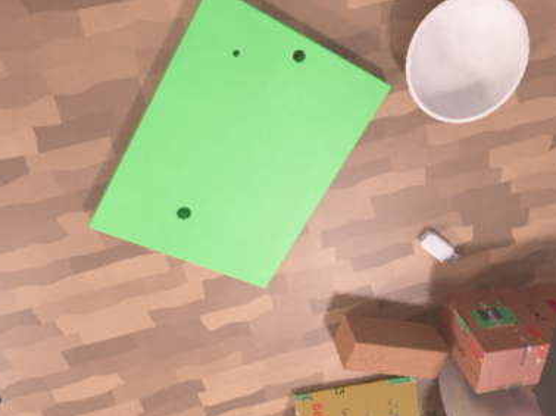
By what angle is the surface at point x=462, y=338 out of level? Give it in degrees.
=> 90
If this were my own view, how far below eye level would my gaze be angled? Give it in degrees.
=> 60
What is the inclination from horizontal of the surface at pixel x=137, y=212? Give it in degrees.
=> 0
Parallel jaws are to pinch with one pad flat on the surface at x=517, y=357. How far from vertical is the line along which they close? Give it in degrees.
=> 0
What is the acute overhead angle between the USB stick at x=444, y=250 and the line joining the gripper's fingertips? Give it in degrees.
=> 43
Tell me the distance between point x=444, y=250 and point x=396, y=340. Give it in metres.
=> 0.094
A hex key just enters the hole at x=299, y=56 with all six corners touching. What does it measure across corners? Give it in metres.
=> 0.010
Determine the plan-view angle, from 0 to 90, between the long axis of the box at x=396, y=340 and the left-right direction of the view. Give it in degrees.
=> 17
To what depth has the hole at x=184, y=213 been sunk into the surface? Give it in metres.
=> 0.012
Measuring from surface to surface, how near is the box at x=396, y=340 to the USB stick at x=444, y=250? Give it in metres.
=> 0.073
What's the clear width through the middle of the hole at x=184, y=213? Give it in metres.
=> 0.011
